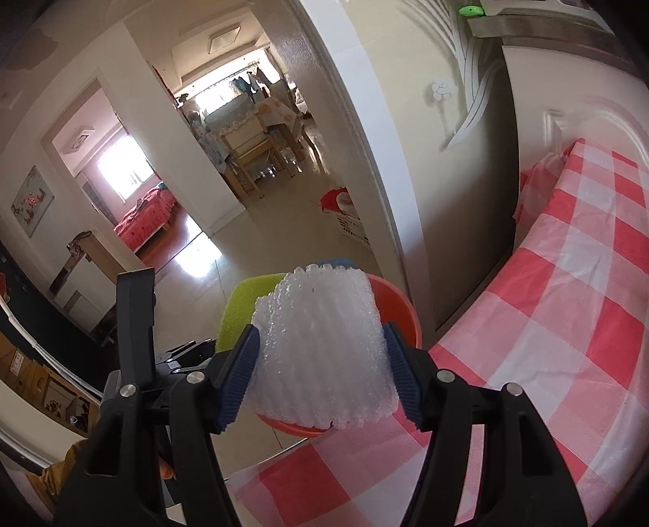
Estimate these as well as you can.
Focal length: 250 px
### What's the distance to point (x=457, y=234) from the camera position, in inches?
About 20 inches.

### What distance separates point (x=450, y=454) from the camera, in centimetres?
The depth is 4 centimetres.

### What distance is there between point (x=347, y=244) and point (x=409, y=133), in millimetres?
Straight line: 914 millimetres.

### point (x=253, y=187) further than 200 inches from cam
No

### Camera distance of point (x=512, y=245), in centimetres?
It's roughly 71 centimetres from the lens.

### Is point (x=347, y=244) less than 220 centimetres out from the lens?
Yes

